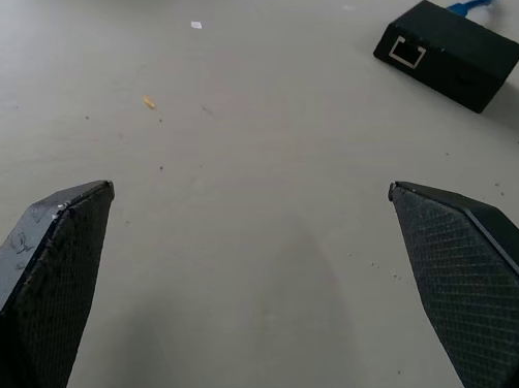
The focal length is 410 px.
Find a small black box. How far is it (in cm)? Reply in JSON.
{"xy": [436, 46], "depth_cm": 18.3}
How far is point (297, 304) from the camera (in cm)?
11.2
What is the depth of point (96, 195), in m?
0.091
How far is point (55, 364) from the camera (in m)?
0.068
